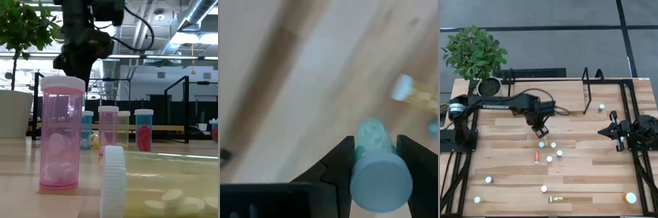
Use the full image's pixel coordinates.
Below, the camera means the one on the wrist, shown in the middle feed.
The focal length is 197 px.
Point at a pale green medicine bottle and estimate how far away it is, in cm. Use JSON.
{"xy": [372, 134], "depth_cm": 10.0}
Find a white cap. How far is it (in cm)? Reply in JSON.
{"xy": [380, 179], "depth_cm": 7.3}
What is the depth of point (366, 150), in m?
0.08
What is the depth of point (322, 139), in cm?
22.4
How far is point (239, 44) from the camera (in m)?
0.17
